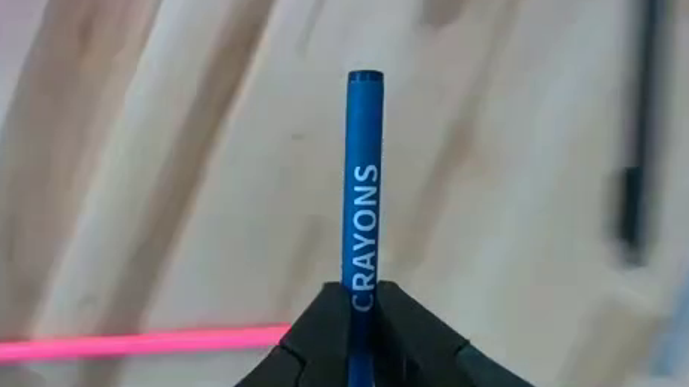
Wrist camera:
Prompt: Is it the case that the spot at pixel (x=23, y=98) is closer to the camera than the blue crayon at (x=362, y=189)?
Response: no

